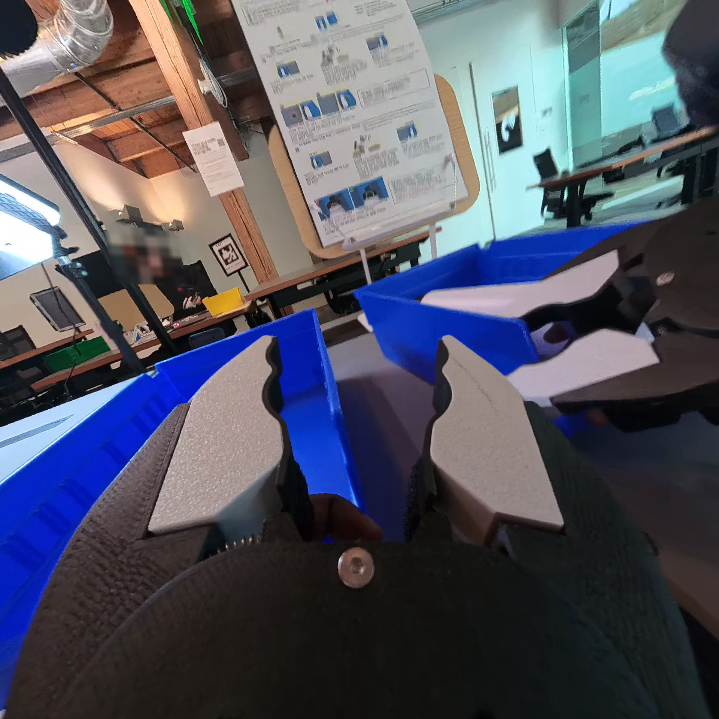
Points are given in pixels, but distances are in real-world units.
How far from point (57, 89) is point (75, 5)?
7.102 feet

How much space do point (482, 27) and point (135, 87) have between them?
4.39 m

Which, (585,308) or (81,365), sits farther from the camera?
(81,365)

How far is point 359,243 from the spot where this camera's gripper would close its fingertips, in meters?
0.42

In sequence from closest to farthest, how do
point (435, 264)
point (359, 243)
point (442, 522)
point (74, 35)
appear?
point (442, 522), point (435, 264), point (359, 243), point (74, 35)

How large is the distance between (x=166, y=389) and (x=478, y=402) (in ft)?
1.27

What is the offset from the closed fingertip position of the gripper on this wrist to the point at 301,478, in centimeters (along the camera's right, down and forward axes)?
(-3.6, 8.4, 4.5)

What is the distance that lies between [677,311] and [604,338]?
0.081 ft

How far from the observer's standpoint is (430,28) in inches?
151.52

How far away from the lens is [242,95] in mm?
4950

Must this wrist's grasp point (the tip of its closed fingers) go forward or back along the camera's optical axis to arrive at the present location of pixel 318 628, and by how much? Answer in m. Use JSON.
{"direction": "back", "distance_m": 0.101}

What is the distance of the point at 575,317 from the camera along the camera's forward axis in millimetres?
167

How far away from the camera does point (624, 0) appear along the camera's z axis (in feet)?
12.06

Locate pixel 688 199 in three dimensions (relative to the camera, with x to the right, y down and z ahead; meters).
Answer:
(2.588, -1.258, 2.370)

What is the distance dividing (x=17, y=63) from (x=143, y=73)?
1.62 m

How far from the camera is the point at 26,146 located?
3390 mm

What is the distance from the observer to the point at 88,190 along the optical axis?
388.6 cm

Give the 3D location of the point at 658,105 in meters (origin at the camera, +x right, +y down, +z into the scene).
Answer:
(3.947, -3.354, 3.977)

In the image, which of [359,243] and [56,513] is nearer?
[56,513]

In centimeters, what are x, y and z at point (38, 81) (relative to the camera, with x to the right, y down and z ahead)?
(-248.5, -215.2, 233.7)

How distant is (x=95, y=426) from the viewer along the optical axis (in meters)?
0.26

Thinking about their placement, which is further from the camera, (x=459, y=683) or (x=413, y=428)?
(x=413, y=428)

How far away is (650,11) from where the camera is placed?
3.73 meters

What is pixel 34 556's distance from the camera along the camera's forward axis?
0.586ft

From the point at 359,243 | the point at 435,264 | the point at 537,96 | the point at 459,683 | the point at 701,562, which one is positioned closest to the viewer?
the point at 459,683

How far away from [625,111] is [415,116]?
228.10 inches

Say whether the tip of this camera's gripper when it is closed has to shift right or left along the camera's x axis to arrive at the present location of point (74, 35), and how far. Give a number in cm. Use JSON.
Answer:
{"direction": "left", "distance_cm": 197.8}
